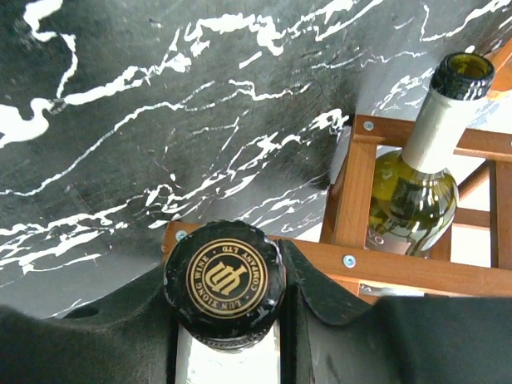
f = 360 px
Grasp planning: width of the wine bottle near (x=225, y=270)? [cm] My estimate is 3.0 cm.
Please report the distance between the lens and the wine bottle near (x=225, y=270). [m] It's roughly 0.085 m from the lens.
